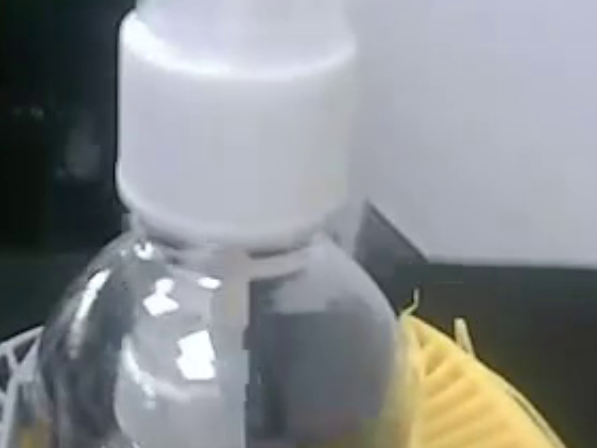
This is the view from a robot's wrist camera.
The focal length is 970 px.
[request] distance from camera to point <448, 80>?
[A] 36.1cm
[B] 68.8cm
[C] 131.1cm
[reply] [C] 131.1cm
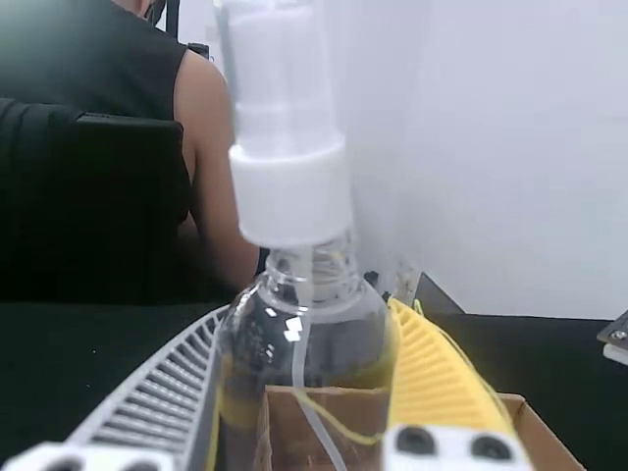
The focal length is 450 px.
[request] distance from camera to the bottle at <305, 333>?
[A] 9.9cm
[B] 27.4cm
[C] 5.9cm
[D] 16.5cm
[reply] [A] 9.9cm
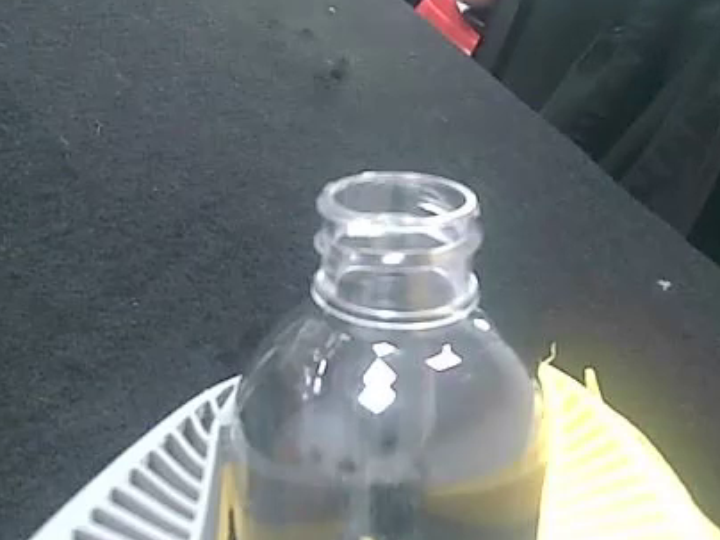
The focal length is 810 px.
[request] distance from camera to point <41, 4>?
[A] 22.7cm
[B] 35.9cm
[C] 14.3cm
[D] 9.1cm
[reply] [B] 35.9cm
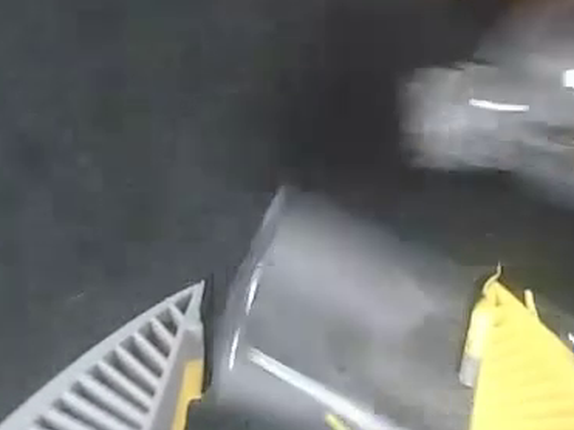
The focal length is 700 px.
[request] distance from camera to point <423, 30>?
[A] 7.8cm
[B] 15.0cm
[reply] [B] 15.0cm
